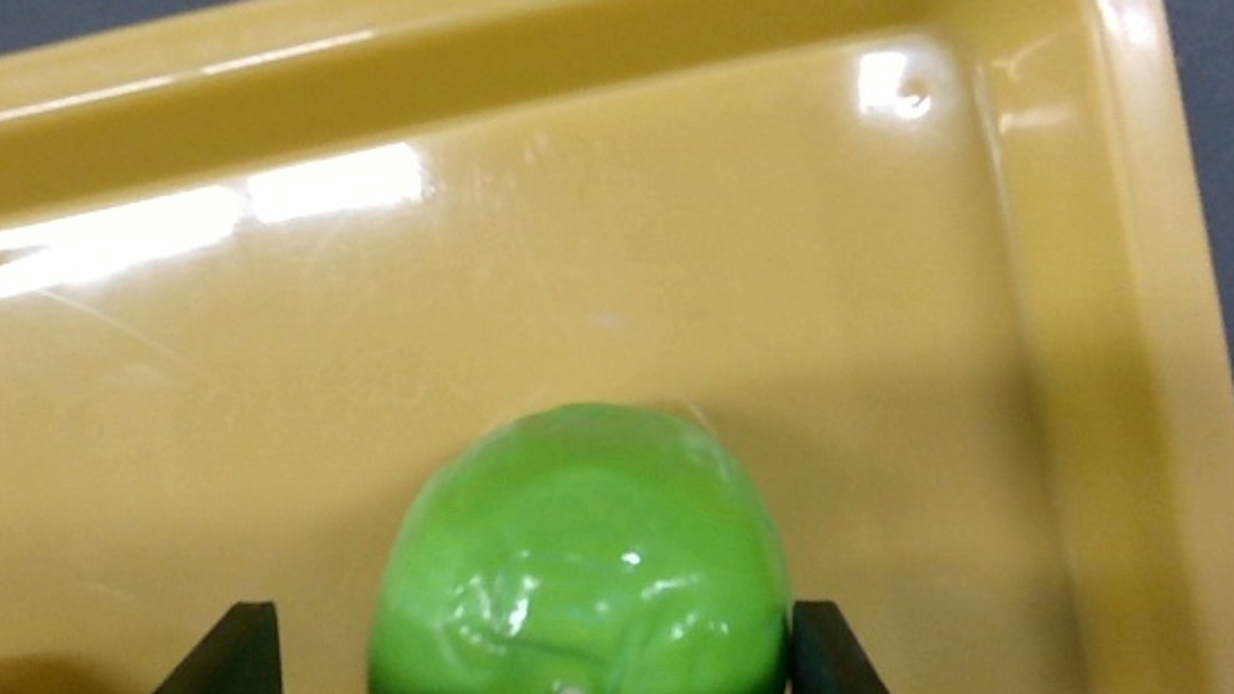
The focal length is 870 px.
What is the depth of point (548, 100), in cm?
19.0
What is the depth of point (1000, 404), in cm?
18.9
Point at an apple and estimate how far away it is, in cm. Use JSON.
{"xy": [575, 627], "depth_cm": 12.4}
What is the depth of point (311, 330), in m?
0.194
